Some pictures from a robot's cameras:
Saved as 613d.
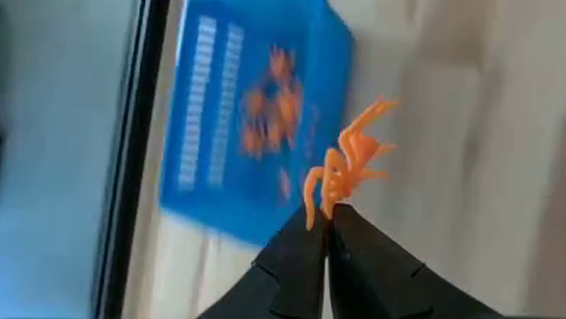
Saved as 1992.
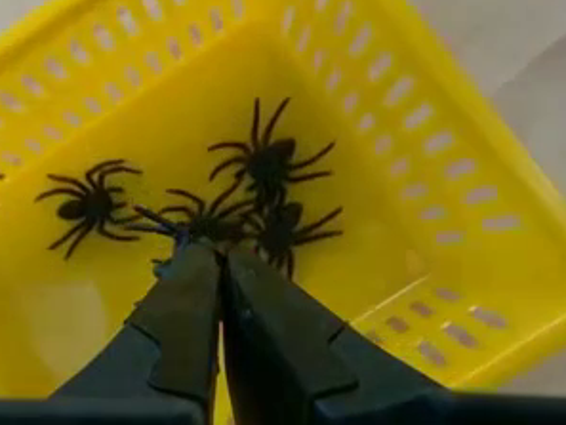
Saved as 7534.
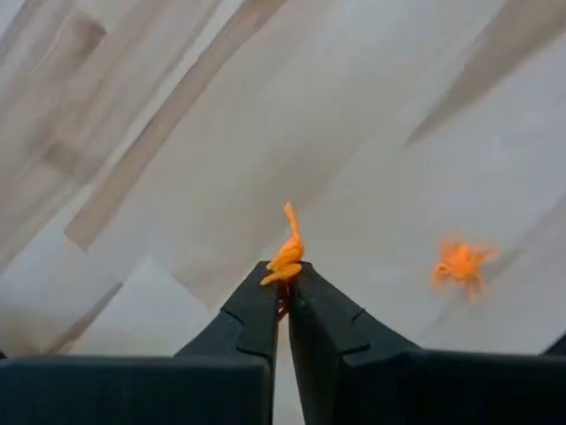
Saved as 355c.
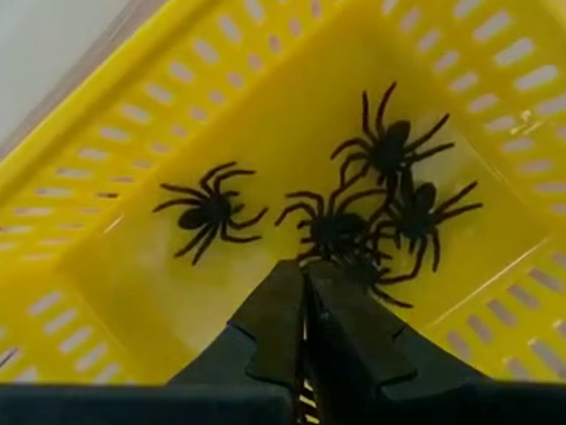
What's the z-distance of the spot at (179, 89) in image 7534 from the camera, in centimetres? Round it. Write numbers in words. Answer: eighteen centimetres
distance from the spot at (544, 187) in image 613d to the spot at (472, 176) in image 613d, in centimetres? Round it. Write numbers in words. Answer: four centimetres
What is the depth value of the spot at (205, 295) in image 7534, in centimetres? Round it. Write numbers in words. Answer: twenty centimetres
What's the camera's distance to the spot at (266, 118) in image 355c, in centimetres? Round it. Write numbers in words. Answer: fifteen centimetres
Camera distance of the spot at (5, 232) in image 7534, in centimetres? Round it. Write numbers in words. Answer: twenty centimetres
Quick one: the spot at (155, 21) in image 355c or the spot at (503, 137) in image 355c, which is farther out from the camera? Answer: the spot at (503, 137) in image 355c
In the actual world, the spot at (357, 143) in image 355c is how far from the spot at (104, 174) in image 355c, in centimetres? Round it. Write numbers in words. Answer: seven centimetres
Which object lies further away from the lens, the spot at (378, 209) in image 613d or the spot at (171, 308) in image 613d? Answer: the spot at (171, 308) in image 613d
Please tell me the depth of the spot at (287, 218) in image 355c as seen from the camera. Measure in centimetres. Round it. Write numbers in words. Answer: fifteen centimetres
